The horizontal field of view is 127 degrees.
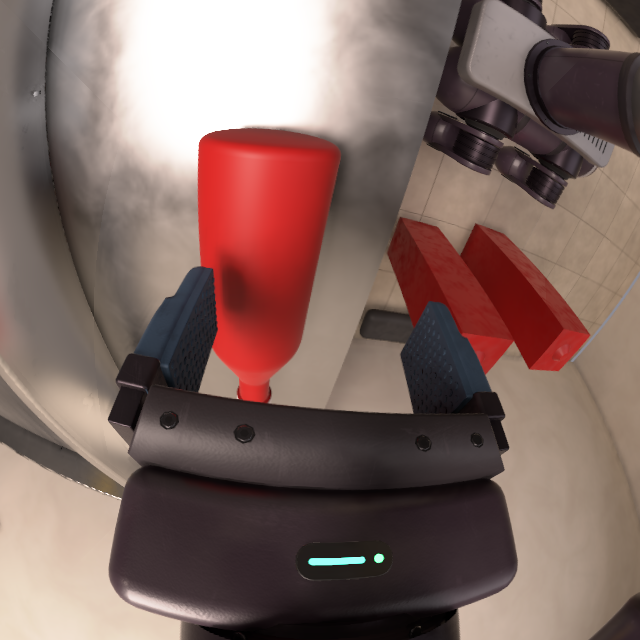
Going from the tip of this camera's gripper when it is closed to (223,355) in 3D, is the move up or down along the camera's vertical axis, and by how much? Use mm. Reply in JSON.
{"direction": "down", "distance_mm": 25}

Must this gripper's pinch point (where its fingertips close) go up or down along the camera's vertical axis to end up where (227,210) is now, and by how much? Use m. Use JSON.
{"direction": "up", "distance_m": 0.045}

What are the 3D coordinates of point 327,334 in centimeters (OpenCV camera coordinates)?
(0.7, 1.3, 26.1)

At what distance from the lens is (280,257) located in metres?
0.130

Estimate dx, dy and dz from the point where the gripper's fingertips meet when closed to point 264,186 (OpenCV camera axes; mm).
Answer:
(-21, -51, -27)

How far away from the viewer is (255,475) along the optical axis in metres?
0.052

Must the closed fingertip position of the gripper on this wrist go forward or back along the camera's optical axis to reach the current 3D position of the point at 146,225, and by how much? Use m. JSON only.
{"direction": "forward", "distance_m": 0.050}

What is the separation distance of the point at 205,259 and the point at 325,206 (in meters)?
0.066

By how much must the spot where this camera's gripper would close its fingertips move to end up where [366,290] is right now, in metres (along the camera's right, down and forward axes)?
(0.038, -0.022, 0.095)

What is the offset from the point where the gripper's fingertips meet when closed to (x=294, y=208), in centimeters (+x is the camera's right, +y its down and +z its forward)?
(-1.0, -4.5, -1.6)

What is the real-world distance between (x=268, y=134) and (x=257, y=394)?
20.3cm

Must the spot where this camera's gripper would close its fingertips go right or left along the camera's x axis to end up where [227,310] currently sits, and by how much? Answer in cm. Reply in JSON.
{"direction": "left", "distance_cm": 5.0}

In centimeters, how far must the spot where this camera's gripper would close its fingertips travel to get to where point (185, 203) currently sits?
12.8

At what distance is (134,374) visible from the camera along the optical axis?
67mm

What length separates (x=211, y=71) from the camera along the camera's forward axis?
0.374ft

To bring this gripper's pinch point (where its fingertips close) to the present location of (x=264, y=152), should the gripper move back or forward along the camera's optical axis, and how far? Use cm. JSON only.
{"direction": "back", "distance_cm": 3.6}

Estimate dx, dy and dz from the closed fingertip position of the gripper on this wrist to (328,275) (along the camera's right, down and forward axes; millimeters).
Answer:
(7, -32, 86)

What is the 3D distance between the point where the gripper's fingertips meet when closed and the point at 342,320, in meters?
0.119

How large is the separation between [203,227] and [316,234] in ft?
0.182

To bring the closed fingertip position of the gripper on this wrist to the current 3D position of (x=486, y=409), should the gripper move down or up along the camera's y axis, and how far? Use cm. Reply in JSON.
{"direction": "down", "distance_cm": 3.2}
